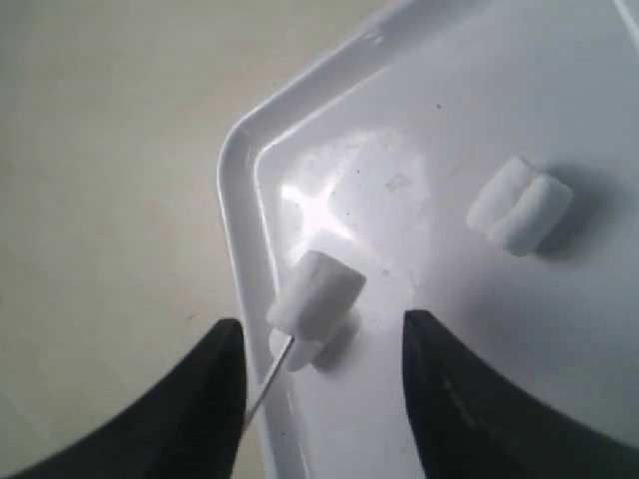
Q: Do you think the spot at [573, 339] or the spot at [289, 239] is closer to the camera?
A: the spot at [573, 339]
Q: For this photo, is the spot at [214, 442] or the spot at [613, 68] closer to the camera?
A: the spot at [214, 442]
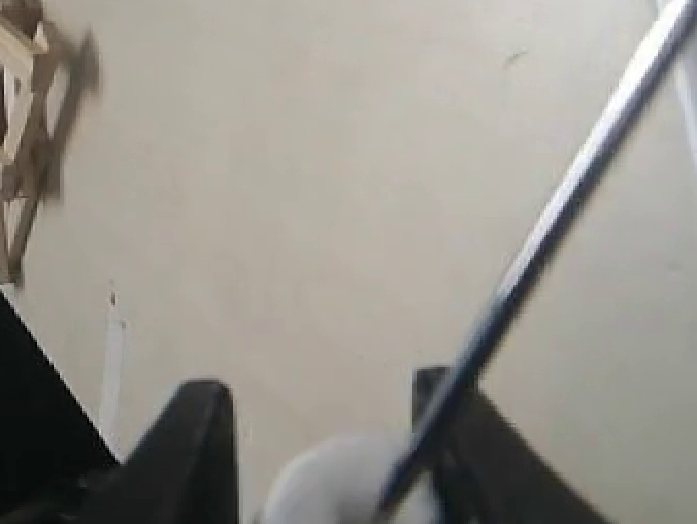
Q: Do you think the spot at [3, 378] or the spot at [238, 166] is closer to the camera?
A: the spot at [238, 166]
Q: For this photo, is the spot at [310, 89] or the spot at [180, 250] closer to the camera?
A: the spot at [310, 89]
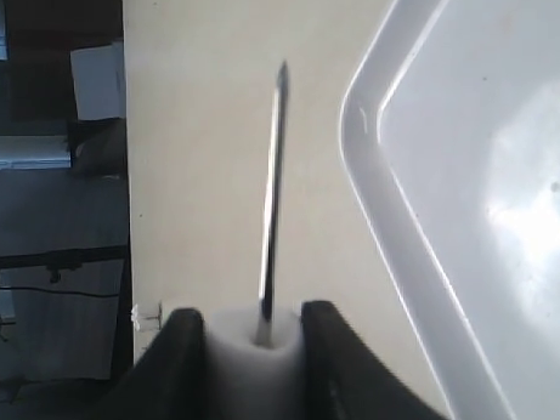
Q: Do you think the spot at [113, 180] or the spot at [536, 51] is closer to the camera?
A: the spot at [536, 51]
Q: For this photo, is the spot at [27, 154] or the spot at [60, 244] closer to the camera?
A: the spot at [60, 244]
